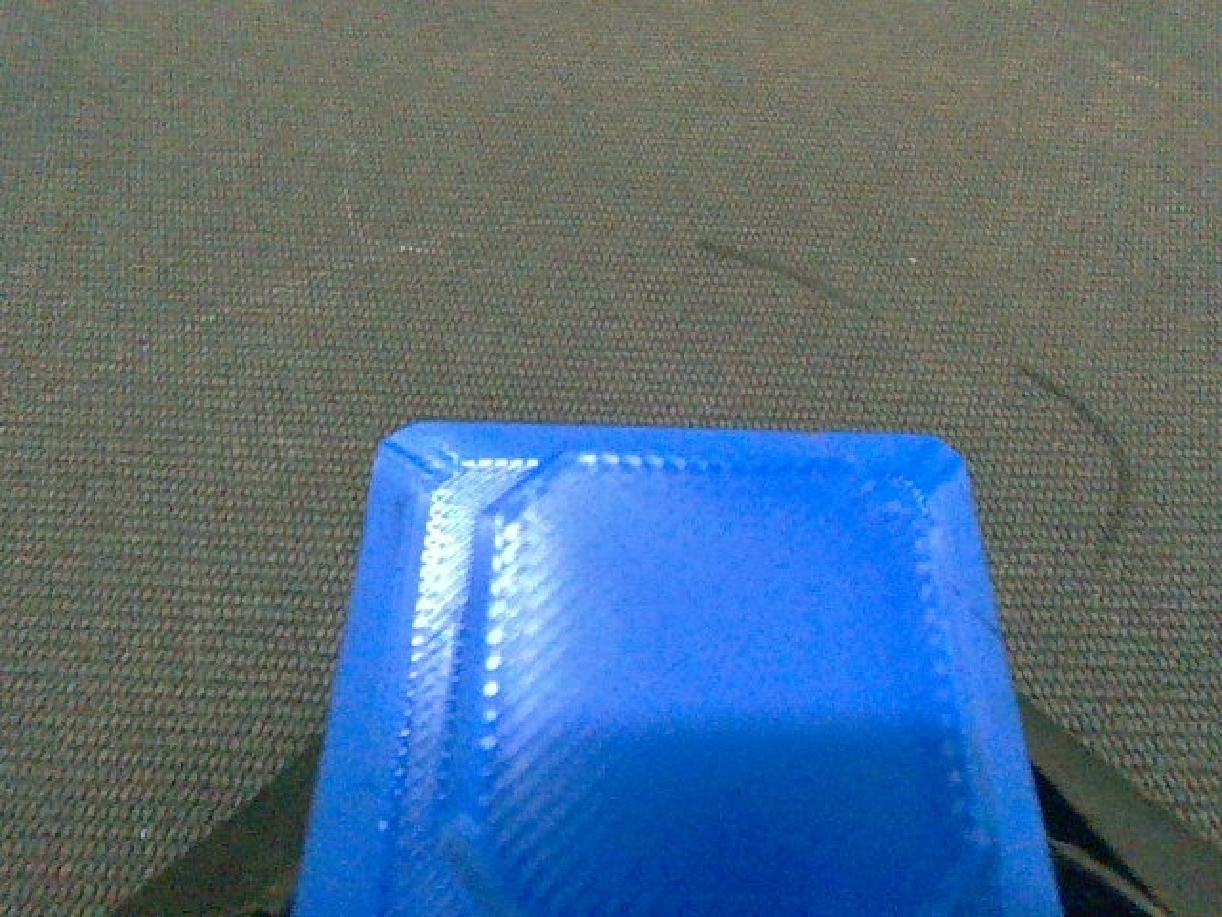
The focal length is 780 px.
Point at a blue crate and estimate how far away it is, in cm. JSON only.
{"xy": [669, 673], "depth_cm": 5.9}
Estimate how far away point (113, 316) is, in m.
0.149
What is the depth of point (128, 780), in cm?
10.8
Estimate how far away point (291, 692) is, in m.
0.116
